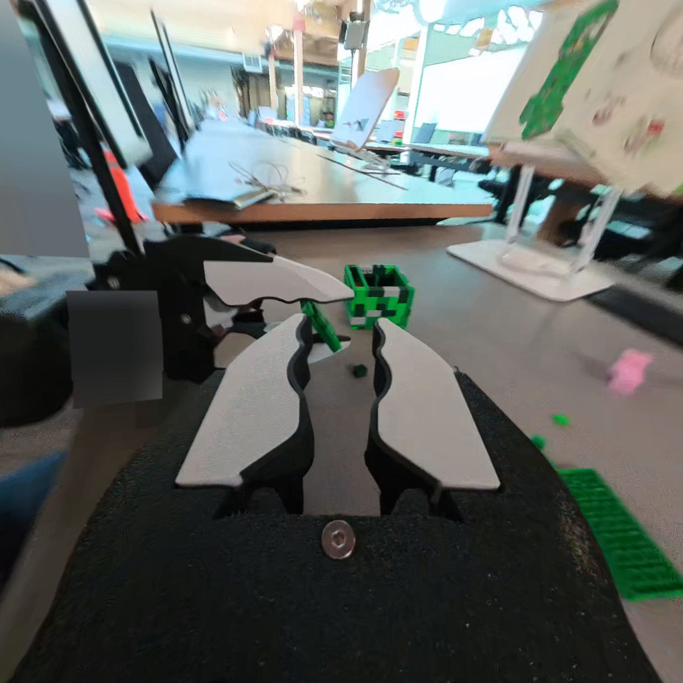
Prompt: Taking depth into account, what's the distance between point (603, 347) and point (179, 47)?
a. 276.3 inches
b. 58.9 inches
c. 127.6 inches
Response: a. 276.3 inches

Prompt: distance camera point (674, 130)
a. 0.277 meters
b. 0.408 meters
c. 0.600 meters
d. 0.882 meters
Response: a. 0.277 meters

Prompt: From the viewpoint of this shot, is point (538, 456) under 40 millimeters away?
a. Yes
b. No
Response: b. No

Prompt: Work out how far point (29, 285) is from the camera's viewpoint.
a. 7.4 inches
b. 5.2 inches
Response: b. 5.2 inches

